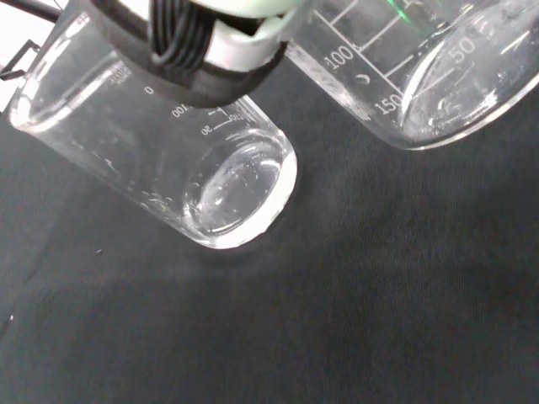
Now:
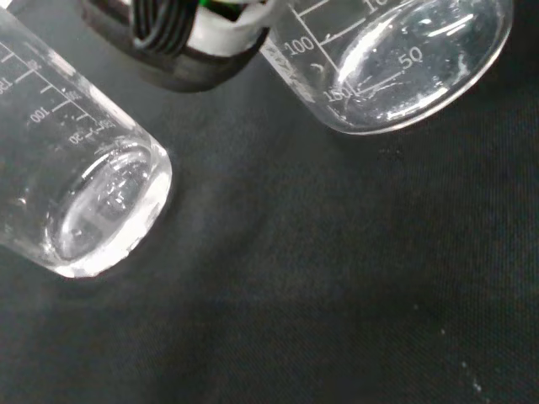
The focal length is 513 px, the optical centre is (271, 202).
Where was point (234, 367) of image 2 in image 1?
[395, 317]
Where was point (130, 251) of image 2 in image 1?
[267, 227]
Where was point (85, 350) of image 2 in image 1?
[243, 308]
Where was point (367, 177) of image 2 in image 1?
[497, 161]
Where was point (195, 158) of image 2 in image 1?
[317, 147]
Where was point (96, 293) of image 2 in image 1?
[242, 262]
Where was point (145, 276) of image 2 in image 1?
[289, 247]
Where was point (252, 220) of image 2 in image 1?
[387, 199]
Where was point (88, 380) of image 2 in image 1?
[252, 332]
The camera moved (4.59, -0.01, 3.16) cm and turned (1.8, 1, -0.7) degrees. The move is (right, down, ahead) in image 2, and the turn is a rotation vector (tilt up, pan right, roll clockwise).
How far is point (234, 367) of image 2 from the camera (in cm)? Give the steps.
Match in image 1: (395, 317)
Lens distortion: small
Without the rotation = (395, 317) rotated by (-1.8, -1, 0.7) degrees = (385, 335)
Parallax in x = 385 − 234 = 151 px
Pixels from centre = 385 − 271 = 114 px
Depth = (focal length × move right − pixels from centre × move ahead) / parallax = (513 × 4.59 − 114 × 3.16) / 151 = (2354.67 − 360.24) / 151 = 1994.43 / 151 = 13.2 cm
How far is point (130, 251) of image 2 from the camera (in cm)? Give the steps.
Match in image 1: (267, 227)
Lens distortion: small
Without the rotation = (267, 227) rotated by (-1.8, -1, 0.7) degrees = (258, 243)
Parallax in x = 258 − 130 = 128 px
Pixels from centre = 258 − 271 = -13 px
Depth = (focal length × move right − pixels from centre × move ahead) / parallax = (513 × 4.59 − (-13) × 3.16) / 128 = (2354.67 − (-41.08)) / 128 = 2395.75 / 128 = 18.7 cm
